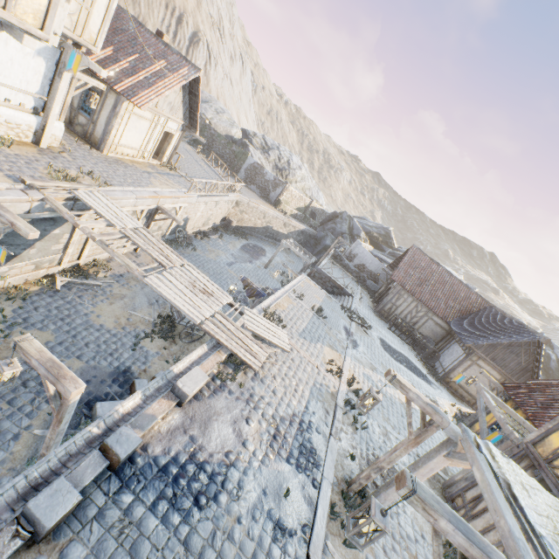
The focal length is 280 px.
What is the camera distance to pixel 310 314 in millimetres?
14109

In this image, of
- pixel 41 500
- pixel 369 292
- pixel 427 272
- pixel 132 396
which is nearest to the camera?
pixel 41 500

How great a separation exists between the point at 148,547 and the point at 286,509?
2.61 meters

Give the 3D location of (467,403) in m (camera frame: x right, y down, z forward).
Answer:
(12.31, 8.08, 18.28)

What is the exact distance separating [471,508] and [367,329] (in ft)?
33.6

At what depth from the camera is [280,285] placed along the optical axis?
24359mm

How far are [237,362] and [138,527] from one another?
4.08m

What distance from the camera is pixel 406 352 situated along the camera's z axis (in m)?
19.3

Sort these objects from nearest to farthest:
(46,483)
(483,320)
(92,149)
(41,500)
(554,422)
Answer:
(41,500), (46,483), (554,422), (92,149), (483,320)

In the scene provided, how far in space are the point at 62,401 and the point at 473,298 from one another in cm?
2669

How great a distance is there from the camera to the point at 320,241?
37.1 meters

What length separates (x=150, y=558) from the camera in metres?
3.76

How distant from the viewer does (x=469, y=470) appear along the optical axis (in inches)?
348

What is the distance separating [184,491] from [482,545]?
4196mm

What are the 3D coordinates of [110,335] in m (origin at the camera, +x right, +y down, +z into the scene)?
(-6.08, 2.03, 10.05)

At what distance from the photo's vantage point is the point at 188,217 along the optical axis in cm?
1903

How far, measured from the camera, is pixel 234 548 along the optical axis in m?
4.42

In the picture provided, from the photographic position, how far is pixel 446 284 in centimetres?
2289

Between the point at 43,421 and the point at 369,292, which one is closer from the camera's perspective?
the point at 43,421

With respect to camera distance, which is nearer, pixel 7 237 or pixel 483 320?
pixel 7 237

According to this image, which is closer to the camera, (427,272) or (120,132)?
(120,132)

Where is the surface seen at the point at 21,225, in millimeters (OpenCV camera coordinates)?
(-6316, -1315, 6840)

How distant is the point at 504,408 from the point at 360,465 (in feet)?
23.2
